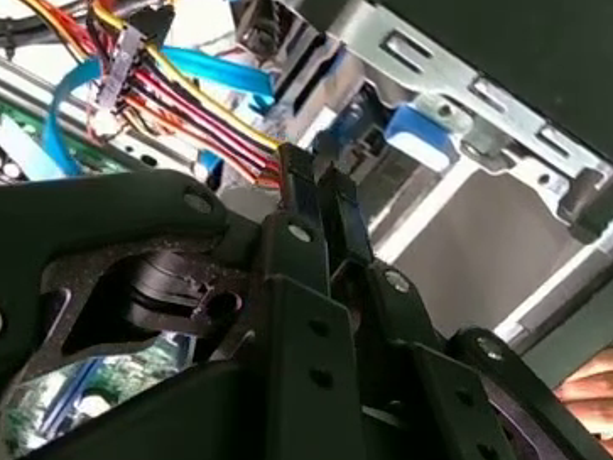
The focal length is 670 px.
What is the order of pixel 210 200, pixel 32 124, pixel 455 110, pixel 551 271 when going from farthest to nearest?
pixel 32 124, pixel 551 271, pixel 455 110, pixel 210 200

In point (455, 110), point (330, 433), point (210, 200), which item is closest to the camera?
point (330, 433)

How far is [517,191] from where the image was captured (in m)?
0.259

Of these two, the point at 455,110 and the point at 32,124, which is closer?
the point at 455,110

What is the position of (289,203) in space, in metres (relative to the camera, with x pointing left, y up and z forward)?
(0.004, 0.005, 0.138)

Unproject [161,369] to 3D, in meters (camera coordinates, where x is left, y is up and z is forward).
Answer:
(0.090, -0.087, 0.409)

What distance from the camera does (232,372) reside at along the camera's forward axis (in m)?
0.088

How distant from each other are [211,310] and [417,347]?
3.5 cm

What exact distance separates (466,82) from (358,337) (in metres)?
0.071

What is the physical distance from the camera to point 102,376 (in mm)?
408

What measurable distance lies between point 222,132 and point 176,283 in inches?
2.31

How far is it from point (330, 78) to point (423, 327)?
0.339 feet

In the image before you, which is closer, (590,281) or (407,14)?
(407,14)

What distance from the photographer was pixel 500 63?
0.151m

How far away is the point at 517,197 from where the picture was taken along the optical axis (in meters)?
0.258

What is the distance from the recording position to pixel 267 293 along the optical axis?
98 mm

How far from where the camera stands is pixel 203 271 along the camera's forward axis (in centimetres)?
11.4

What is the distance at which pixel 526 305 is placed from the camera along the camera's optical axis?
0.199 meters

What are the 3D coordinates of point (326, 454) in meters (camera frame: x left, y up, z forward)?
(-0.002, -0.024, 0.072)

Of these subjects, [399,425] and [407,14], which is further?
[407,14]

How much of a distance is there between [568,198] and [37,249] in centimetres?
14.7

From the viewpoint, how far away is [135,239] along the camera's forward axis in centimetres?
9.8

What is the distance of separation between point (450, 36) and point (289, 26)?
142 millimetres
